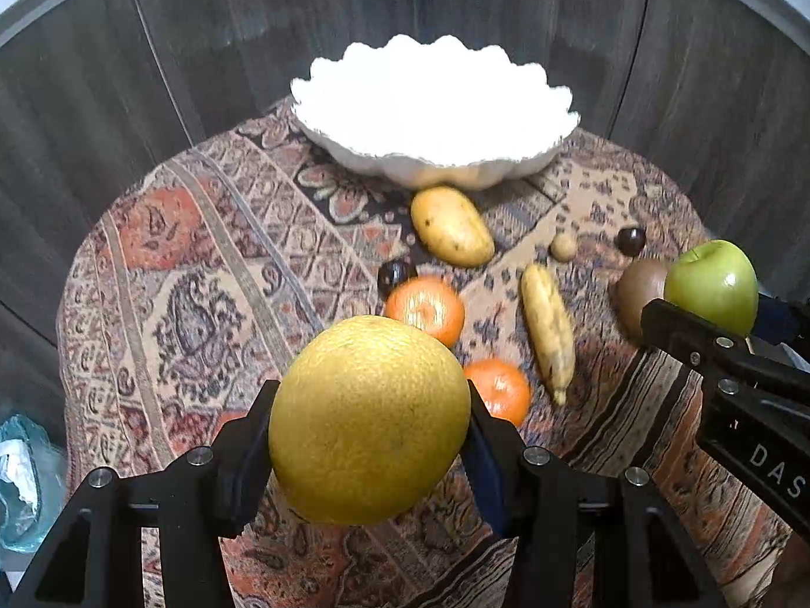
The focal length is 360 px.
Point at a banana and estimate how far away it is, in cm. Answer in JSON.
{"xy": [547, 327], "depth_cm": 20.1}
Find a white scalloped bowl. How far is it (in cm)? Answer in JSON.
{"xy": [430, 102], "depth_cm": 38.5}
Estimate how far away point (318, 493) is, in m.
0.076
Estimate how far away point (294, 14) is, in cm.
38.9
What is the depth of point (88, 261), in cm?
29.6
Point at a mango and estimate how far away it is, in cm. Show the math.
Position in the image: (450, 226)
Endpoints: (427, 188), (473, 268)
Size in pixels = sqrt((473 - 427)^2 + (268 - 188)^2) = 92 px
Actual size: about 6.9 cm
Depth = focal length * actual size / size in pixels = 360 * 6.9 / 92 = 27.0 cm
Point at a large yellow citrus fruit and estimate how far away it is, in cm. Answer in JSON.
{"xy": [368, 418], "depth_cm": 7.9}
